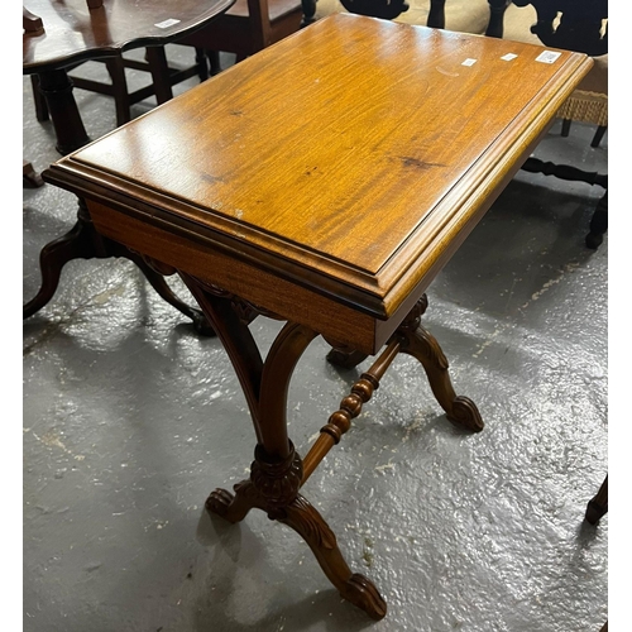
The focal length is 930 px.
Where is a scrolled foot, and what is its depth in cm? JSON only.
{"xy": [364, 595], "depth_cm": 162.2}
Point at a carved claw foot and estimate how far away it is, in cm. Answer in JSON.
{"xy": [234, 502], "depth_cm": 172.6}
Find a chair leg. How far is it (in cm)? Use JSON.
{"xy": [119, 89], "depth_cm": 264.6}
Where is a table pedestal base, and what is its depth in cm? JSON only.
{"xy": [272, 422], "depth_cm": 149.5}
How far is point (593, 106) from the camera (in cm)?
224.4
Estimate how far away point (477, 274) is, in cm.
234.2
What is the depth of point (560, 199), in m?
2.62
